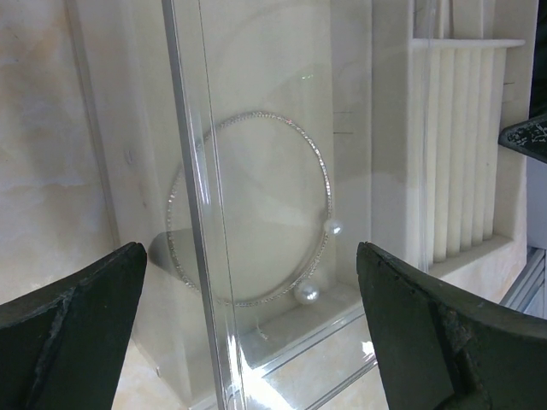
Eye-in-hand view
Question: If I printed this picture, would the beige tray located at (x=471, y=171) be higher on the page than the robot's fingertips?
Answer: yes

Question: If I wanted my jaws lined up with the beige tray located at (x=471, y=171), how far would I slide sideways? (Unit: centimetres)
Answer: right: 15.4

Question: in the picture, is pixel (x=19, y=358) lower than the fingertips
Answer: yes

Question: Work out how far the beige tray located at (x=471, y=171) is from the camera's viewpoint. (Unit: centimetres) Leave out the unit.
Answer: 25.5

